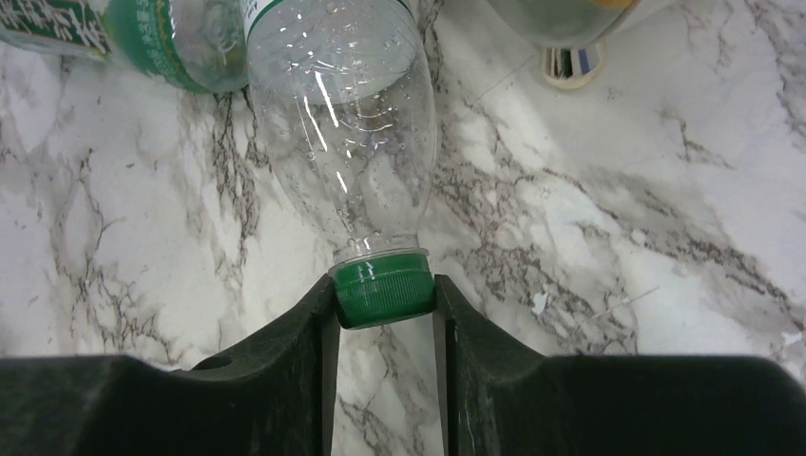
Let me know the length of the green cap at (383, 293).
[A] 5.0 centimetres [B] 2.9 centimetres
[B]
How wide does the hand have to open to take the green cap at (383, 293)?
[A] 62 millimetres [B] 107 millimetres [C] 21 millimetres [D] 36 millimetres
[C]
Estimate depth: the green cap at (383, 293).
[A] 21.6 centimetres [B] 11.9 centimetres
[B]
